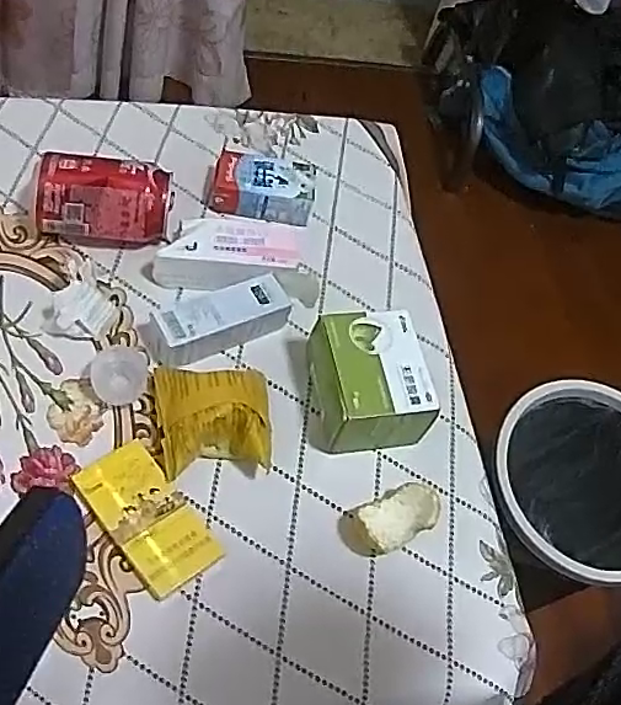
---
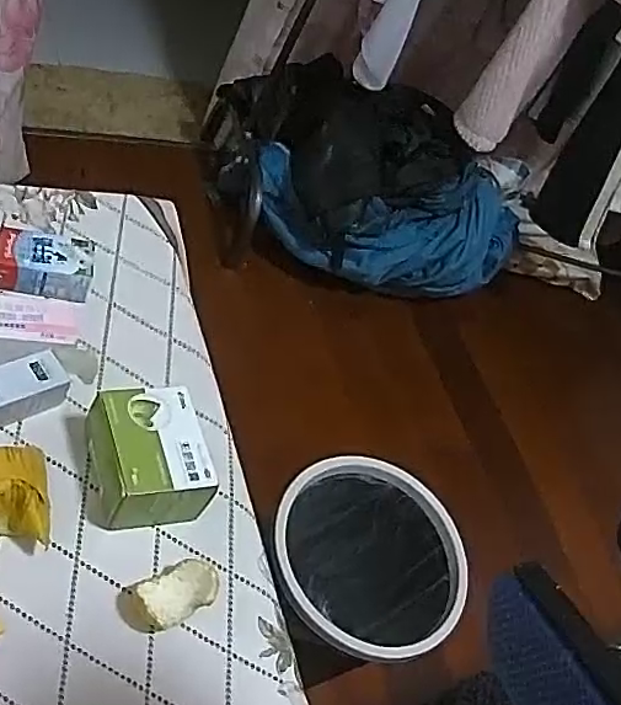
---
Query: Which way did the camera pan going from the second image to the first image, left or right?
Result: left
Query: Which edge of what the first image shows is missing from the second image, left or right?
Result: left
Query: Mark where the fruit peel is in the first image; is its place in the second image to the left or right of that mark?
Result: left
